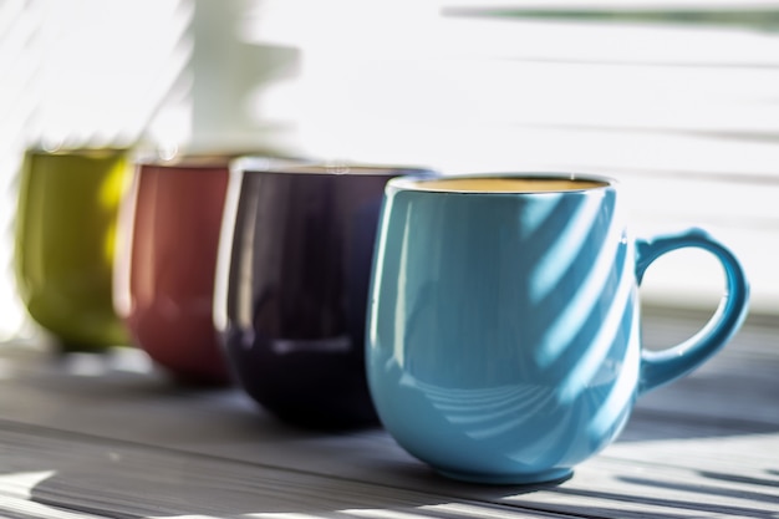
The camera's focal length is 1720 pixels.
Prompt: In this picture, how far from the camera is the dark purple mug @ (x=301, y=288), in cm?
Response: 68.4 centimeters

Prompt: how long the mug rim @ (x=529, y=176) is, in cm?
Response: 8.6 centimeters

Prompt: I'm wondering whether the blue ceramic mug @ (x=519, y=324) is less wide than 8 centimeters.
Response: No

